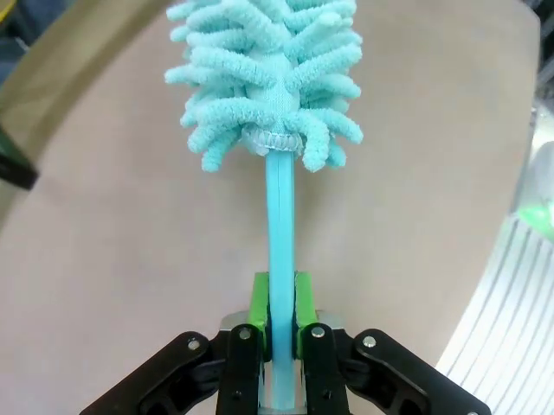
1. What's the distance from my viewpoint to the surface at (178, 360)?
about 8.8 centimetres
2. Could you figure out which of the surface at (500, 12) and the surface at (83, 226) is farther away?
the surface at (500, 12)
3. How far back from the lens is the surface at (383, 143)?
about 24.8 centimetres
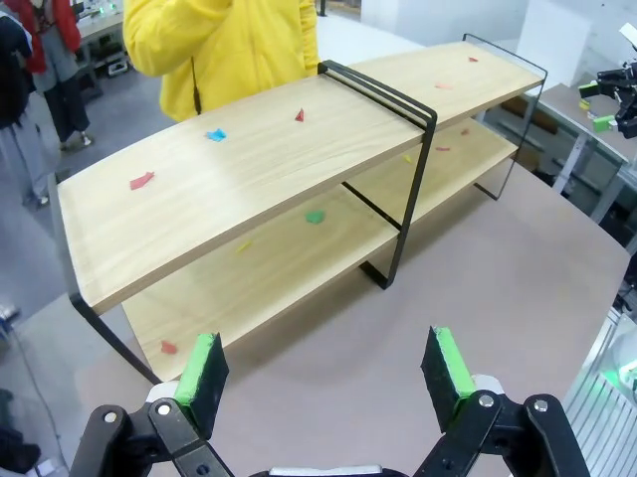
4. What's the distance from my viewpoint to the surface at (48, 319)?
about 126.5 centimetres
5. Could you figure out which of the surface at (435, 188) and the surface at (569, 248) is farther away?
the surface at (569, 248)
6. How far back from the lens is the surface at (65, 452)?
about 92.2 centimetres
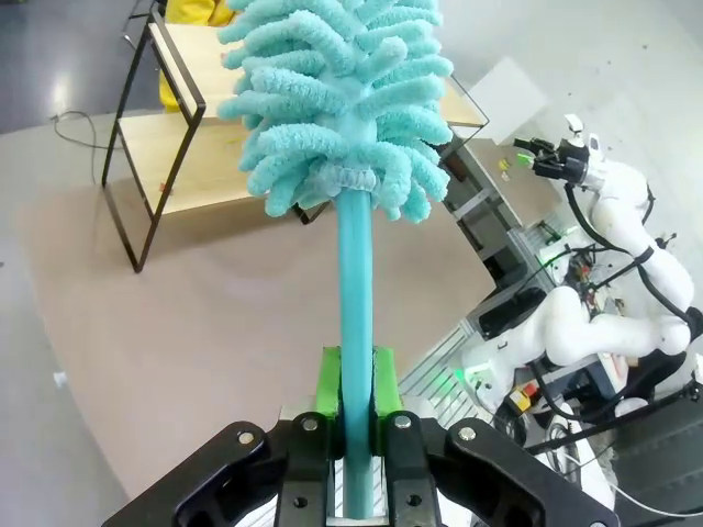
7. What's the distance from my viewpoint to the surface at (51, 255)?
about 52.3 centimetres
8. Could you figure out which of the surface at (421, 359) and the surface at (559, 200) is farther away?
the surface at (559, 200)
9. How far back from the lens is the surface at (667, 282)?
about 76.9 centimetres
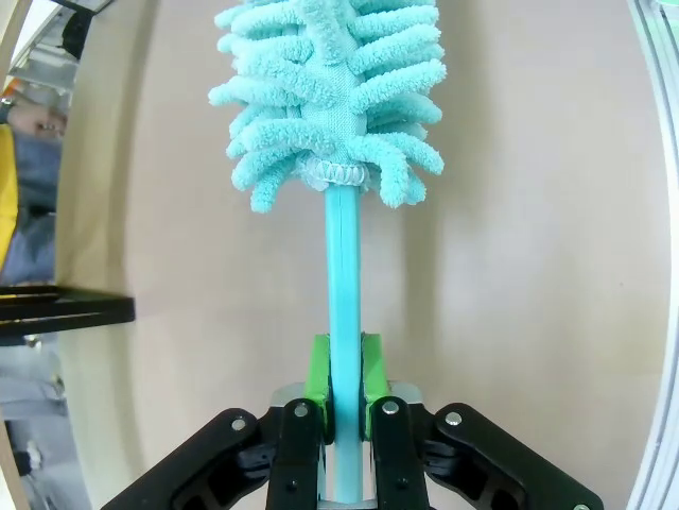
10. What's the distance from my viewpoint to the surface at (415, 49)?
about 10.7 centimetres
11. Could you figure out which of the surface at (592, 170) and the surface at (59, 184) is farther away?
the surface at (59, 184)
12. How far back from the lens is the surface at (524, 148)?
about 18.1 centimetres
